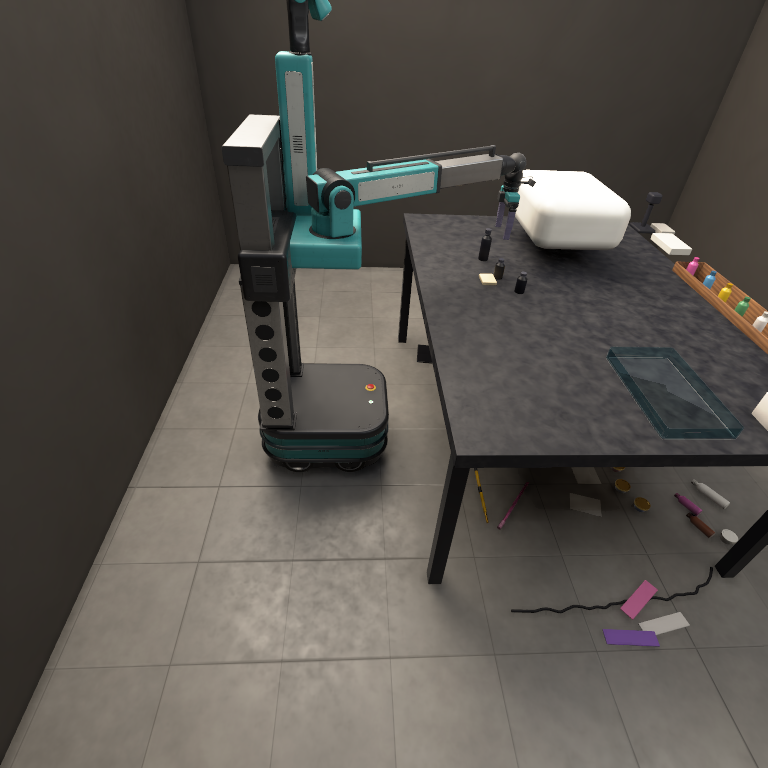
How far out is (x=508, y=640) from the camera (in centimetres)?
160.1

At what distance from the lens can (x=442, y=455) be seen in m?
2.233

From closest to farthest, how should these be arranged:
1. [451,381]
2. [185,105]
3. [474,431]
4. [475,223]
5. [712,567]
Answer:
[474,431] < [451,381] < [712,567] < [475,223] < [185,105]

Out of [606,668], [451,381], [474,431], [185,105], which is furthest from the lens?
[185,105]

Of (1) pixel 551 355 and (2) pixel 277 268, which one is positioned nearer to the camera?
(2) pixel 277 268

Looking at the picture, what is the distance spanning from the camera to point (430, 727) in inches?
55.12

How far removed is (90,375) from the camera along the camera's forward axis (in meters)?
1.717

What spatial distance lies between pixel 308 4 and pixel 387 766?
2194 mm

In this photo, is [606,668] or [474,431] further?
[606,668]

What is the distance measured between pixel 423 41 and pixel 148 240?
2.016 m

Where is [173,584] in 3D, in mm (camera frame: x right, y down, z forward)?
(-757, 721, 1695)

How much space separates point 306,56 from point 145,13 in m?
1.312

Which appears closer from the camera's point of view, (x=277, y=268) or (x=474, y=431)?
(x=474, y=431)

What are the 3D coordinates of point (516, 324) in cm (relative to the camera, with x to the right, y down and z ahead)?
(48.1, -21.6, 171.0)

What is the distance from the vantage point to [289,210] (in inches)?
67.73

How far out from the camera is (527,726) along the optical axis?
1413 mm

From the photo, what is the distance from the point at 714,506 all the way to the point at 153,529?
2.377 meters

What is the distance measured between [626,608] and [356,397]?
1.312m

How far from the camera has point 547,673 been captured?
1.528 meters

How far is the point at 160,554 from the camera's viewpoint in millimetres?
1781

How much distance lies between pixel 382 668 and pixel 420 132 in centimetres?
305.9

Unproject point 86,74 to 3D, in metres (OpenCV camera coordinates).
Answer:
(-1.060, -1.102, 1.679)

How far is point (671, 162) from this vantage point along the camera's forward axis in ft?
10.921
